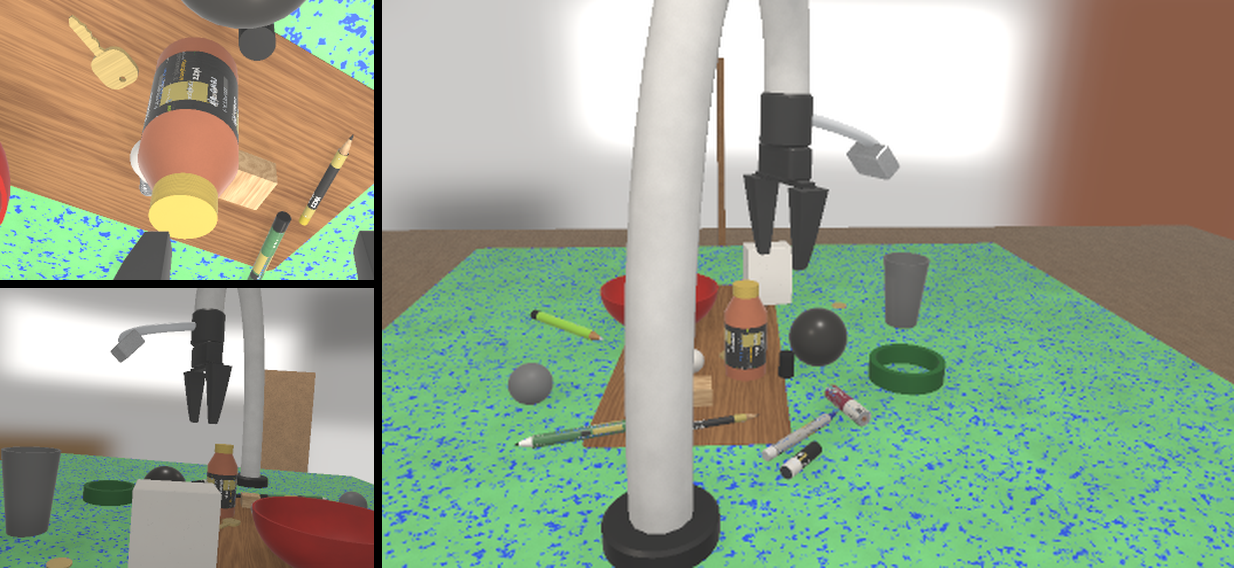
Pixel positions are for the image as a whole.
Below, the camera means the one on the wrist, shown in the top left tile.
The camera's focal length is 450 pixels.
Where does the bottle sit, left or right, with respect to the gripper?
a) right b) left
b) left
What's the depth of the pen at [326, 182] in this frame?
a) 580 mm b) 331 mm
b) 331 mm
what's the side-to-side gap from the fingers to the key
a) right 83 mm b) left 83 mm
b) left 83 mm
How long is a straight line from the fingertips to the block?
a) 157 mm b) 77 mm
a) 157 mm
Give the along-axis distance from the fingertip plane to the key.
a) 49 mm b) 83 mm c) 141 mm d) 239 mm
c) 141 mm
How much left-right adjustment before the fingers are lined up with the pen at [326, 182]?
a) right 57 mm b) left 57 mm
a) right 57 mm
In this image, is the cap less than 200 mm from the tips of the fingers?
a) No b) Yes
b) Yes
